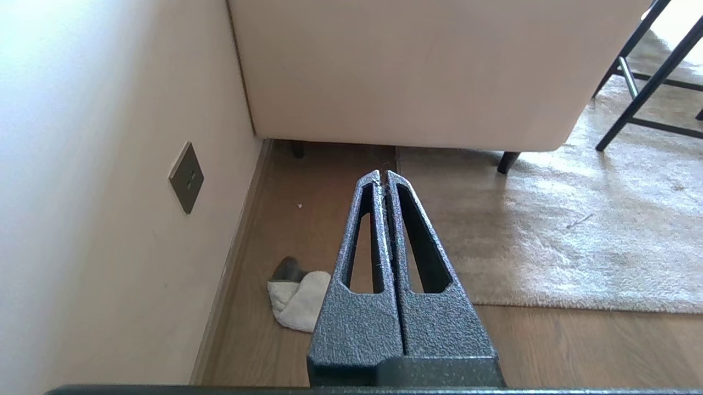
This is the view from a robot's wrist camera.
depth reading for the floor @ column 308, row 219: 99 cm.
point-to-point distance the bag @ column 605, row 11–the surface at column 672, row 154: Bag not visible.
